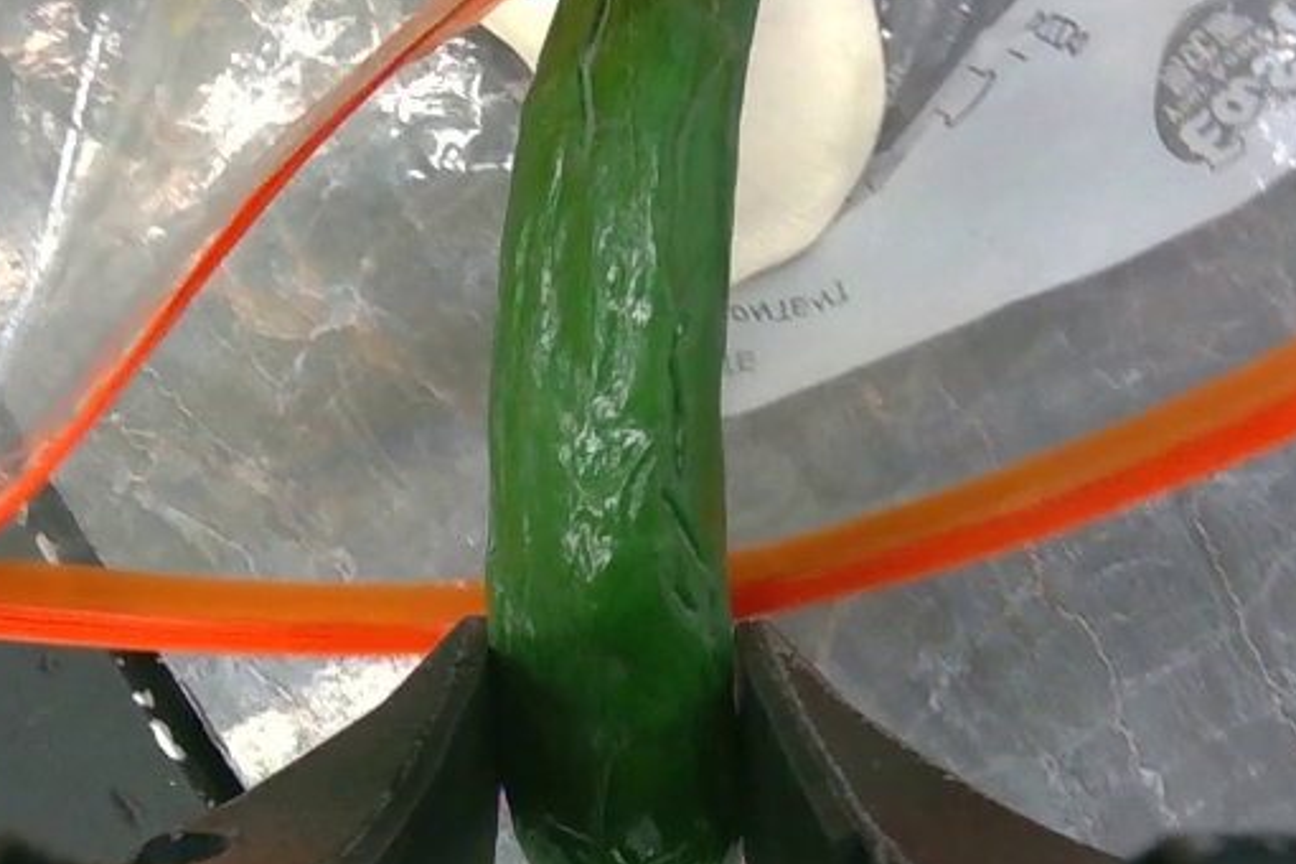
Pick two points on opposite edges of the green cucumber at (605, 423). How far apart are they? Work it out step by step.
Physical size ≈ 2.6 cm
Opposite edges: (492, 419), (720, 429)
Apparent size = sqrt((720 - 492)^2 + (429 - 419)^2) = 228 px
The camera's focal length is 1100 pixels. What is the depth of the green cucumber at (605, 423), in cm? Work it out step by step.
Distance from the camera = focal length * physical size / apparent size = 1100 * 2.6 / 228 = 12.5 cm
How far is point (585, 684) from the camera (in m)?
0.123
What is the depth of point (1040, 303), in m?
0.210
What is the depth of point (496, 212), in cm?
19.8
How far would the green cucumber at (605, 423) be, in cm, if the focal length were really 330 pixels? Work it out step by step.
Distance from the camera = focal length * physical size / apparent size = 330 * 2.6 / 228 = 3.8 cm
